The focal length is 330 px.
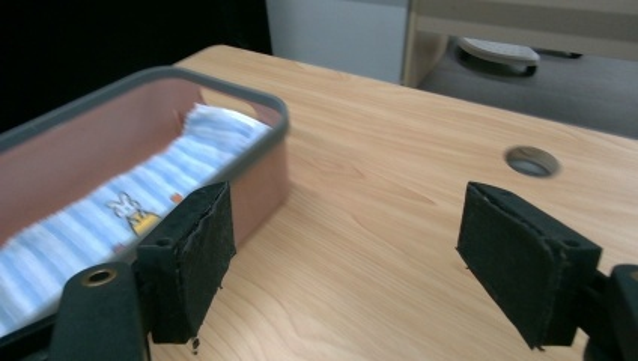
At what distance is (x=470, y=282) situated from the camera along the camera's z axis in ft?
0.779

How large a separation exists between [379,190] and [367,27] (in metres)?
1.237

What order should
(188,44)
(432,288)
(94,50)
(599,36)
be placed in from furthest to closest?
(188,44) > (94,50) > (599,36) > (432,288)

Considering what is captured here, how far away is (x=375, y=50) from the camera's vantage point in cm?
140.8

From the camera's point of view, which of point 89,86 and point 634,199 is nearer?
point 634,199

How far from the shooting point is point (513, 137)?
35.4cm

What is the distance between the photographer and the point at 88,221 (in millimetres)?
271

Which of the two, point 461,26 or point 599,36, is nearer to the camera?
point 599,36

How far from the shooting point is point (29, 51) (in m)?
1.068

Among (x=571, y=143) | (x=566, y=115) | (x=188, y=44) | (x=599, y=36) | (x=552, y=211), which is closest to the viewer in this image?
(x=552, y=211)

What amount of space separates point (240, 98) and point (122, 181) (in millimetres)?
134

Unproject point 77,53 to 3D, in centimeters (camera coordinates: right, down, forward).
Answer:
(-87.4, -46.1, 117.8)

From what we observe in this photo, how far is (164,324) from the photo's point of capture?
0.066m

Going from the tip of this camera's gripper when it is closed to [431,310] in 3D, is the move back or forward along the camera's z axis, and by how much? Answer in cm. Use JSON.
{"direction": "forward", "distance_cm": 11.2}

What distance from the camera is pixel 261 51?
1487mm

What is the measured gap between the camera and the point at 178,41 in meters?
1.474

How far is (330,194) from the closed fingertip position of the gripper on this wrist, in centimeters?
19.9

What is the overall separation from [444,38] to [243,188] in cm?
180.5

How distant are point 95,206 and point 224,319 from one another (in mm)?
157

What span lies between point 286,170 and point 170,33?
1455mm

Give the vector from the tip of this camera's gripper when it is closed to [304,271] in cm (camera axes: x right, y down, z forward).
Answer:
(-1.9, 6.4, 14.2)

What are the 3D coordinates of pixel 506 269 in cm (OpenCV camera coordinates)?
(4.4, 2.1, 7.6)

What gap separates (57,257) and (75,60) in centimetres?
125.7

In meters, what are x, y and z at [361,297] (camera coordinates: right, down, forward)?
(0.031, 0.084, 0.235)

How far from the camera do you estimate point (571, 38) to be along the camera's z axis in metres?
1.074

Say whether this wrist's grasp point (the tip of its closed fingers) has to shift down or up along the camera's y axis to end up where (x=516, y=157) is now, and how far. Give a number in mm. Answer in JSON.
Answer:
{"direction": "up", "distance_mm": 30}
